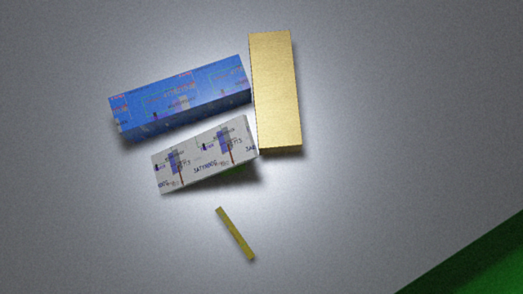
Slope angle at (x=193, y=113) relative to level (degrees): 90
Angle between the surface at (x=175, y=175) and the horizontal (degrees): 32
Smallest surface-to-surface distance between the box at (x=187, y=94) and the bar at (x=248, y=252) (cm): 18.0
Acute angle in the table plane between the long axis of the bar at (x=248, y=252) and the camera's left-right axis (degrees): 54
